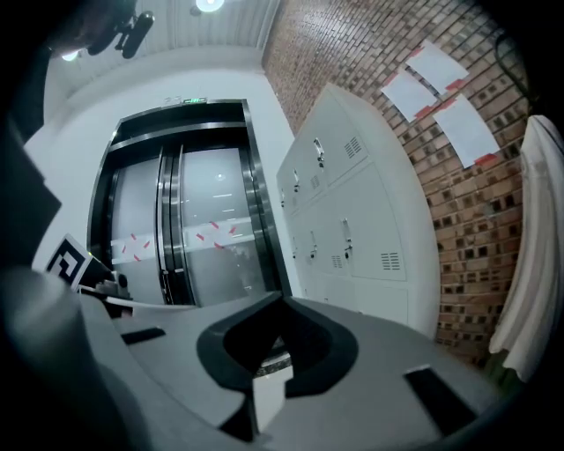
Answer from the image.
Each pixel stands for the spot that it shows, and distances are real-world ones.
(1) Measure how far point (231,269) and point (345,127) are from each other.
Solution: 1330mm.
(2) Tell me: point (211,208) or point (210,114), which is nearer the camera?
Solution: Point (211,208).
(3) Q: distance between point (248,277) and point (323,116)?
Solution: 1344mm.
(4) Compare point (207,174) with point (323,116): which one is closer to the camera?
Solution: Point (323,116).
